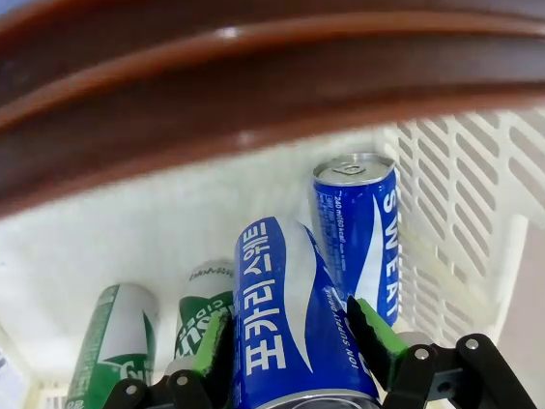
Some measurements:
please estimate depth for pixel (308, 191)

~23.8 cm

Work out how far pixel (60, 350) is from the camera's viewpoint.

~26.4 cm

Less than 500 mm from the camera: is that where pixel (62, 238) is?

yep

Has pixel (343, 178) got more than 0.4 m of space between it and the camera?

nope

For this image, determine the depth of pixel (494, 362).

~8.3 cm

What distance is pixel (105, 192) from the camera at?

~21.8 cm

